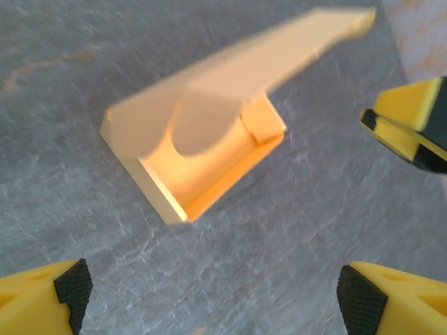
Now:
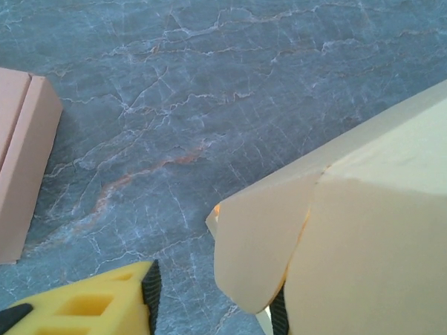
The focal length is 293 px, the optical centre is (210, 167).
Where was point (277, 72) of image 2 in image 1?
[148, 2]
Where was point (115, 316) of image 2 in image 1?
on the gripper
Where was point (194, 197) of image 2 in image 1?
[88, 85]
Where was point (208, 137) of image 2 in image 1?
[96, 42]
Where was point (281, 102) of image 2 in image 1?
[152, 24]
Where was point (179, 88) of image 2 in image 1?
[68, 2]
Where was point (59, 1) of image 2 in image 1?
out of view
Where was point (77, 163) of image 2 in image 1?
out of view
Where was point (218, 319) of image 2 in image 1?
[114, 168]
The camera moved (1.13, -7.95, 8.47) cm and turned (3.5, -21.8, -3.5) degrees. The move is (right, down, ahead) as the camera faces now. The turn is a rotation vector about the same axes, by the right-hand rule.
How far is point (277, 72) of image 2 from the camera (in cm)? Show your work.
In image 1: (148, 2)
Lens distortion: small
Without the rotation = (148, 2) rotated by (-3.5, 21.8, 3.5) degrees = (270, 25)
Shift in y = 25 - 72 = -47 px
Pixels from centre = 25 - 167 = -142 px
Depth = (focal length * move down - pixels from centre * move ahead) / shift = (293 * (-7.95) - (-142) * 8.47) / (-47) = (-2329.35 - (-1202.74)) / (-47) = -1126.61 / (-47) = 24.0 cm
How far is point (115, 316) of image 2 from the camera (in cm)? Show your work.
In image 1: it moves with the camera, so can't triangulate
Estimated depth ~ 6.0 cm
